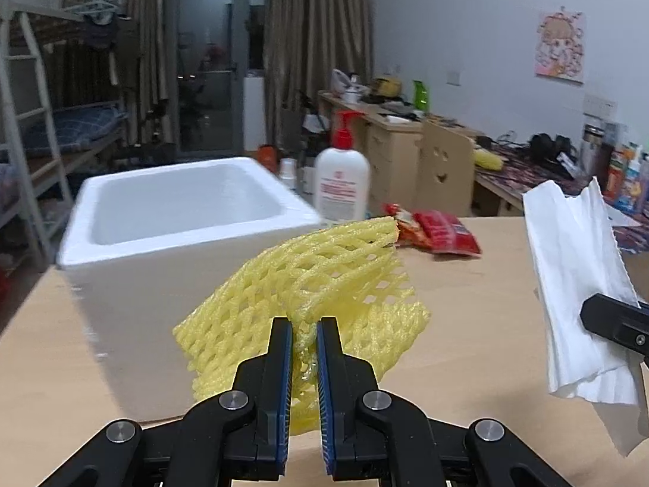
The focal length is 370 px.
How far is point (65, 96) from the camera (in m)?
3.095
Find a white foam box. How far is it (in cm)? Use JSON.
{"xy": [187, 213], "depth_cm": 35.9}
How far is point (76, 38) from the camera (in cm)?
259.7
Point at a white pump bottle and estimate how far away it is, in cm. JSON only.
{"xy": [342, 177], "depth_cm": 50.5}
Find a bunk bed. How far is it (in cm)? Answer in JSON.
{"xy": [5, 217], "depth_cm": 131.6}
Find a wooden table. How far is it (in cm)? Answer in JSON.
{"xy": [467, 344], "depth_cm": 35.8}
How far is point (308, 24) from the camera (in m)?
3.253
